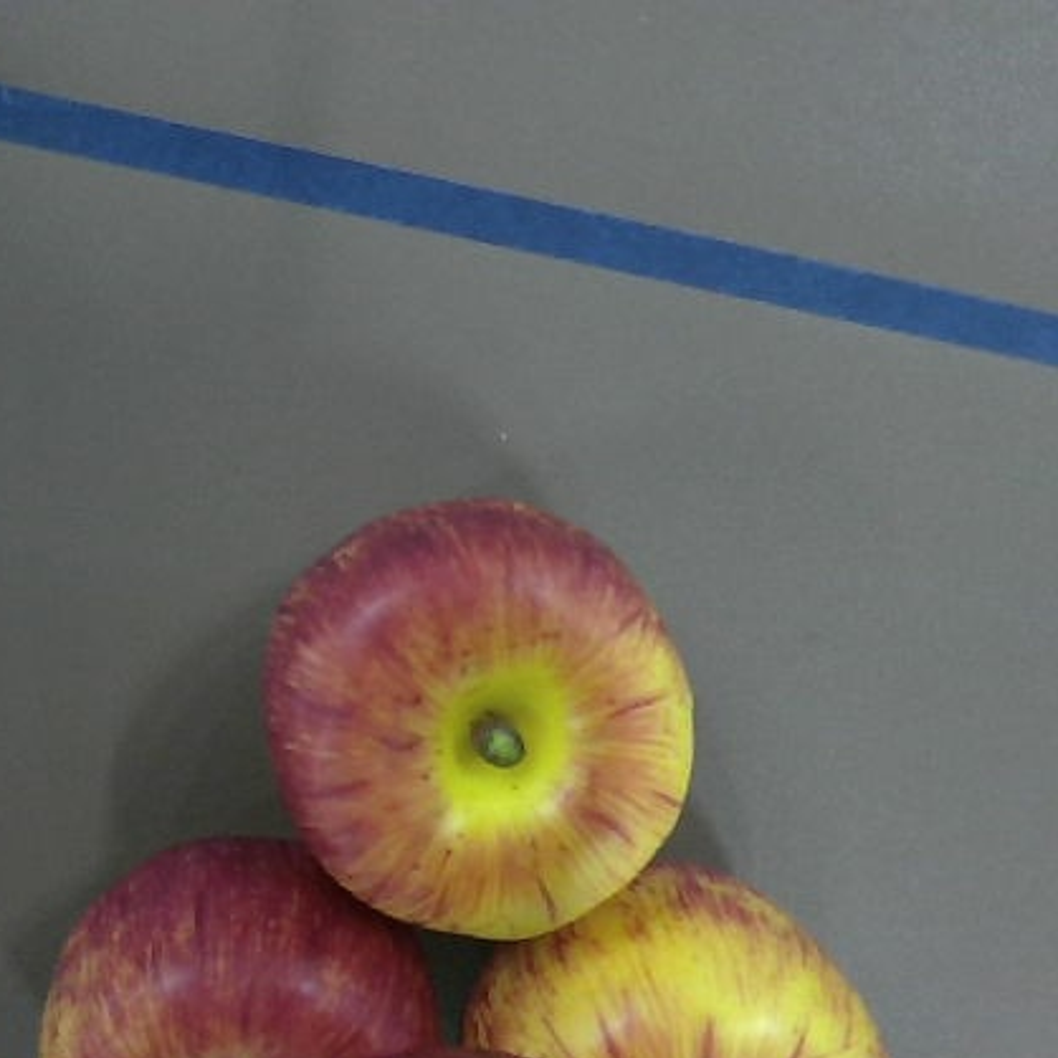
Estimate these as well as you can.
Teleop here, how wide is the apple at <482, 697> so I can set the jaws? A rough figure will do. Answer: around 63 millimeters
